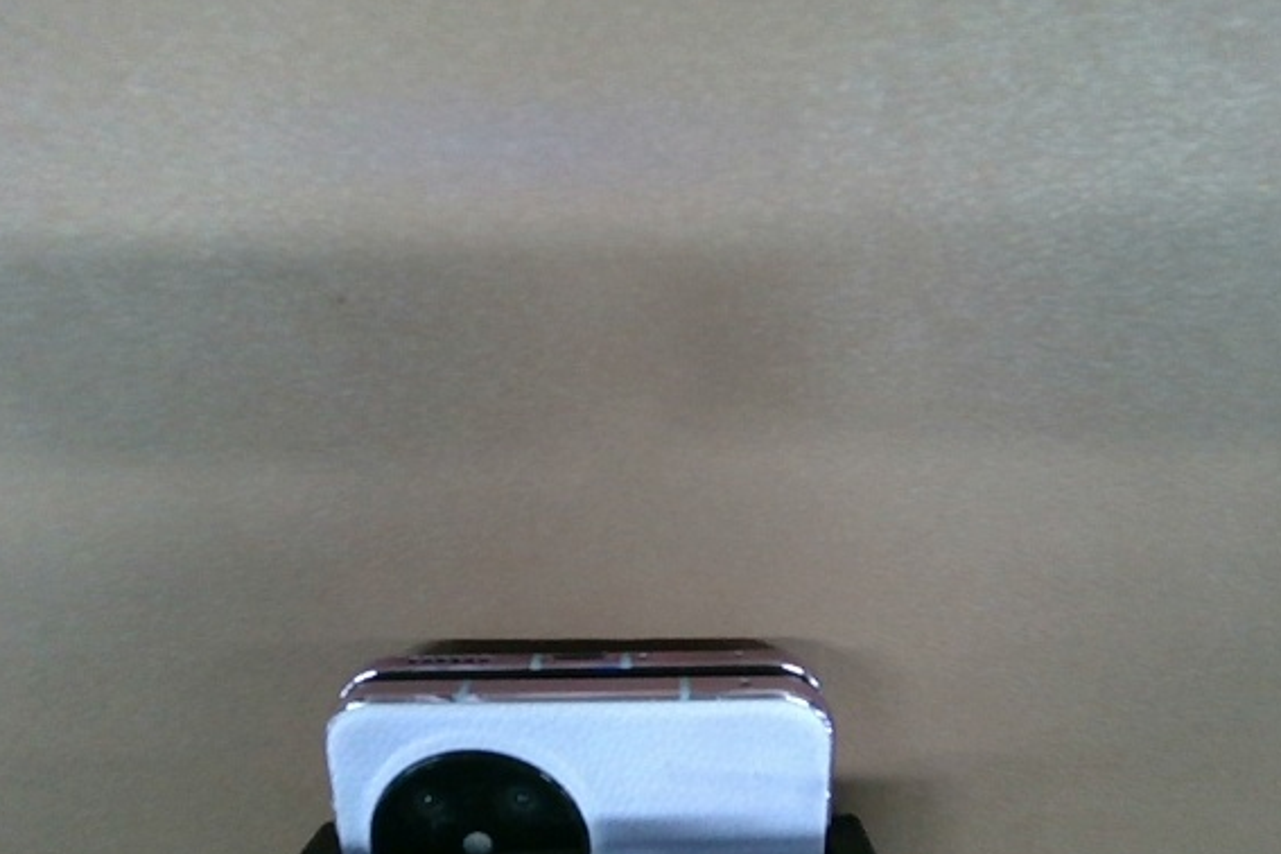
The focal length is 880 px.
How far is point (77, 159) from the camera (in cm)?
11.9
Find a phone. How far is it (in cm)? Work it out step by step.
Position in the image: (581, 821)
Endpoints: (344, 851), (821, 851)
Span in pixels = 821 - 344 = 477 px
True span: about 7.0 cm
Distance from the camera = focal length * true span / span in pixels = 880 * 7.0 / 477 = 12.9 cm
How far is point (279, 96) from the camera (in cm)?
11.6
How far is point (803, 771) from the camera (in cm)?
12.6
